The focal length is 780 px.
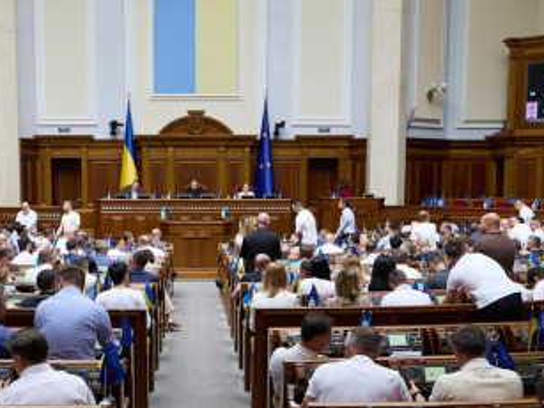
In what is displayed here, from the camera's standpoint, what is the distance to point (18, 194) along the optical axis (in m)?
17.5

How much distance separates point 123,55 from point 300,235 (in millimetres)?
8372

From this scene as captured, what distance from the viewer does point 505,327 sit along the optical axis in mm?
6041

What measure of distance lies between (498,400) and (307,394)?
1.00 metres

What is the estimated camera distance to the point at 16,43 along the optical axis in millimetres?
17628

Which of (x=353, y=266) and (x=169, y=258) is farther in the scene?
(x=169, y=258)

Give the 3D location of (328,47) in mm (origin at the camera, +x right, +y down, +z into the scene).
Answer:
(1277, -3665, 18851)

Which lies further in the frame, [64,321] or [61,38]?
[61,38]

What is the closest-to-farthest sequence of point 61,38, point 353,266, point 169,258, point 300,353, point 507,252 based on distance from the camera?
1. point 300,353
2. point 353,266
3. point 507,252
4. point 169,258
5. point 61,38

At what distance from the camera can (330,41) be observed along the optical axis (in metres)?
18.8

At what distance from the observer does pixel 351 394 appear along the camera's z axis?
4.10 metres

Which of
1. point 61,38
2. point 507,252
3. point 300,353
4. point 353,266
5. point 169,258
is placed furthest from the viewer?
point 61,38

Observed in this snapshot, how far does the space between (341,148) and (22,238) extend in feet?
30.5

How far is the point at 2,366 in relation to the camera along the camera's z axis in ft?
15.0

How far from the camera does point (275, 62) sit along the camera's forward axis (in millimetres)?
18782

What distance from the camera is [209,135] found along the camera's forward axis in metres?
18.1

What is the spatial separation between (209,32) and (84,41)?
2967 mm

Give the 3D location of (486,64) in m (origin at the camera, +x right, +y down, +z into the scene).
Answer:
(5.11, -3.32, 19.55)

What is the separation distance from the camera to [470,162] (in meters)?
19.3

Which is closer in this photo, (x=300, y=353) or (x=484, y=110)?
(x=300, y=353)

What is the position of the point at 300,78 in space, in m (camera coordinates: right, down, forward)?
(0.61, -2.92, 18.80)

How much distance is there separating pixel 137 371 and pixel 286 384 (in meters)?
2.08

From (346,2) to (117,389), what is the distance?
50.6 ft
